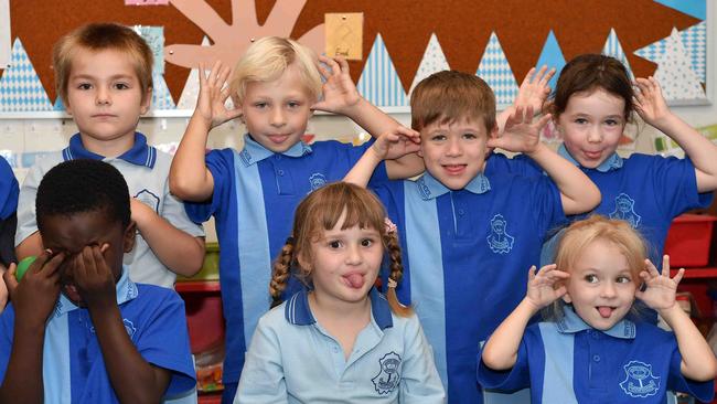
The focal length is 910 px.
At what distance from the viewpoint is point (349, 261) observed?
2.24 meters

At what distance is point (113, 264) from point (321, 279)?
533 millimetres

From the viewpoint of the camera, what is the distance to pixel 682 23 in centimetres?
407

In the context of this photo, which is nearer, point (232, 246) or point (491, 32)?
point (232, 246)

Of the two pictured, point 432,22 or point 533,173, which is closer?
point 533,173

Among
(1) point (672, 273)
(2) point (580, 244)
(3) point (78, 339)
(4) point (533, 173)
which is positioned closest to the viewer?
(3) point (78, 339)

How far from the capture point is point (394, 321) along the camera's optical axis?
2291mm

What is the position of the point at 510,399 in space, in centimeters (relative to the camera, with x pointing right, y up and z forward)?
(43, -56, 258)

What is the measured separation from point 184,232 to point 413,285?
0.67 metres

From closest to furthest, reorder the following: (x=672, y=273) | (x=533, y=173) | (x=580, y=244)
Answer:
(x=580, y=244), (x=533, y=173), (x=672, y=273)

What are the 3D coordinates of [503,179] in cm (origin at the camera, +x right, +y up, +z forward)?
(43, 7, 272)

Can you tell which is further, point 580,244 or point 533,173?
point 533,173

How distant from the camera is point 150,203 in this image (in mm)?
2588

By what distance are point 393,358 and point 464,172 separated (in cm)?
63

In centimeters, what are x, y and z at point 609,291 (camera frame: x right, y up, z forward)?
(65, -23, 236)

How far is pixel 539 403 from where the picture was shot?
2342 mm

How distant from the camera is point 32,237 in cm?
247

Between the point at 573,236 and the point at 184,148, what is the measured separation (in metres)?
1.09

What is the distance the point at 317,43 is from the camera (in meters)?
3.88

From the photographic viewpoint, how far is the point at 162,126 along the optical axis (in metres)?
3.91

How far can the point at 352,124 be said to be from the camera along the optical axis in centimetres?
398

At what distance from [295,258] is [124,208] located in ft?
1.62

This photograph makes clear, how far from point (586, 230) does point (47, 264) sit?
1.38m
